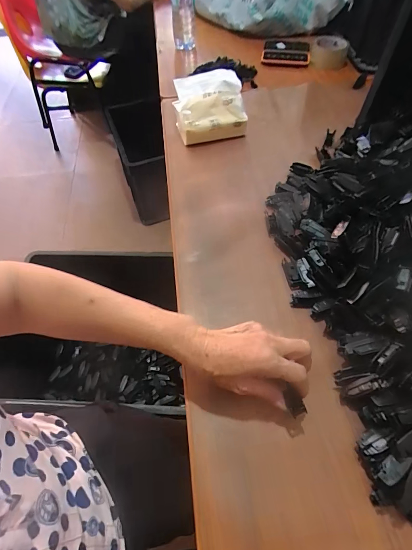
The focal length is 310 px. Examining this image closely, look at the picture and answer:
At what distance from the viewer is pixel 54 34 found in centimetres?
119.2

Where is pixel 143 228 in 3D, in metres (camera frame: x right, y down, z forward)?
(-0.279, -0.207, 1.373)

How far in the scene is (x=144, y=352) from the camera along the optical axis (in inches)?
38.33

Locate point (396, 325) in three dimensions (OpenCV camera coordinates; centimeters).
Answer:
(21.8, 5.7, 35.0)

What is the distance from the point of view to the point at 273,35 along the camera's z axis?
962 millimetres

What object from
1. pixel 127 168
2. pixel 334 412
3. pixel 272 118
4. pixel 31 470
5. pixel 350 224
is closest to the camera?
pixel 31 470

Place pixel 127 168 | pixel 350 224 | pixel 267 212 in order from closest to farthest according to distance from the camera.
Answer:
pixel 350 224 < pixel 267 212 < pixel 127 168

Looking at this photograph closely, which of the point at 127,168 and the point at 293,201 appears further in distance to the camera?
the point at 127,168

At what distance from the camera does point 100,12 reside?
3.759ft

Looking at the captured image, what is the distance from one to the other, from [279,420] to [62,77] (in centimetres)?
177.6

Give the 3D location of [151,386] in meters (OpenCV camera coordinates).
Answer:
(-0.165, 0.336, 0.923)

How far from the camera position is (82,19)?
3.710 feet

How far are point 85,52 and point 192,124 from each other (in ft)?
3.234

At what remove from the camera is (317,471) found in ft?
1.070

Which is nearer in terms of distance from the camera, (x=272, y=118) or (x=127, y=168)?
(x=272, y=118)

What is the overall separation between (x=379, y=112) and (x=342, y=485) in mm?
603

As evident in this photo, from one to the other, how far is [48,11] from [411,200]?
1367 mm

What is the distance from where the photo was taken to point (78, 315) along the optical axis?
1.076ft

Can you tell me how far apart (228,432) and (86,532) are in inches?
7.04

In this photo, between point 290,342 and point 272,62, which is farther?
point 272,62

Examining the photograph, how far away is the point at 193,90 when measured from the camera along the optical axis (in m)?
0.627

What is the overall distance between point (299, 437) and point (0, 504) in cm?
28.4

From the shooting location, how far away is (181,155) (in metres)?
0.633
